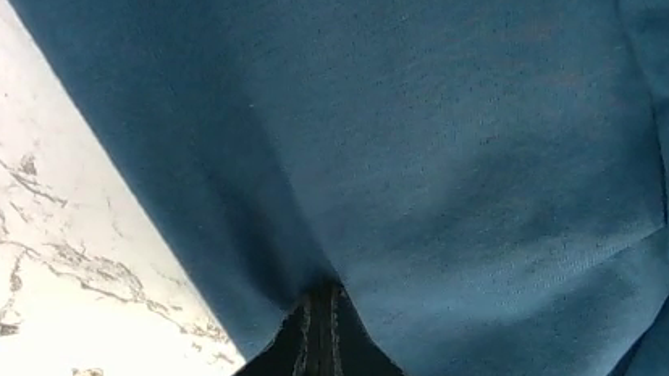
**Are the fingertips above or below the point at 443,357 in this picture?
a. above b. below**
a

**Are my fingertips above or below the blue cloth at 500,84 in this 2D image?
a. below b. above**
a

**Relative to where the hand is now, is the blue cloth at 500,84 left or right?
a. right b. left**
a

